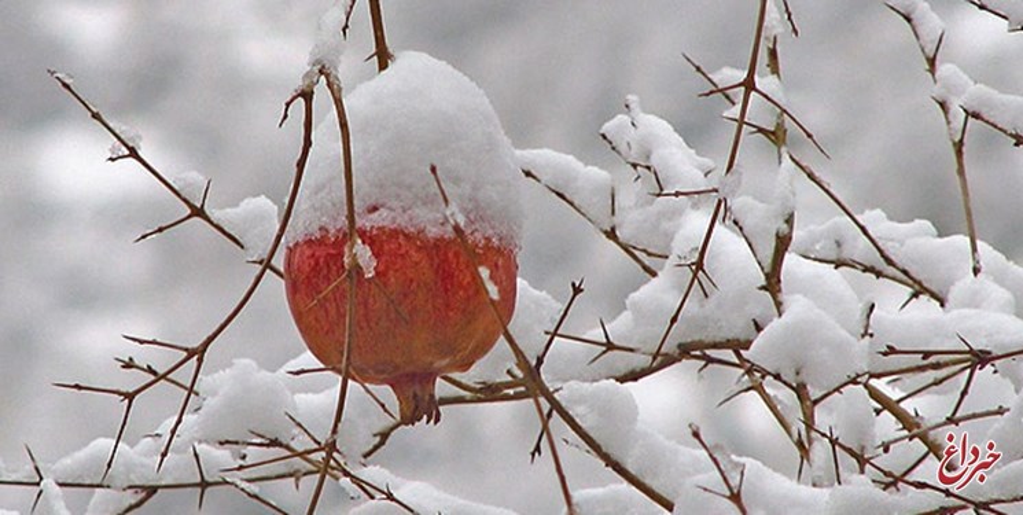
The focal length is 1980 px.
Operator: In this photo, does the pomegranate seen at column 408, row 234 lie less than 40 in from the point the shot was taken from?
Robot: Yes
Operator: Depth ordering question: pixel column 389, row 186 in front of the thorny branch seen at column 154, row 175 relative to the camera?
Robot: Yes
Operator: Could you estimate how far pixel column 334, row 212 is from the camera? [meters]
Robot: 0.67 m
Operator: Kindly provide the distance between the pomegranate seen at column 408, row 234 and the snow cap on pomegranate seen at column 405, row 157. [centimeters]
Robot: 3 cm
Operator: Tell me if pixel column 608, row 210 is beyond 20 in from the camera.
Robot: Yes
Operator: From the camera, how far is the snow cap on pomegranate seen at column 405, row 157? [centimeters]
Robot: 67 cm
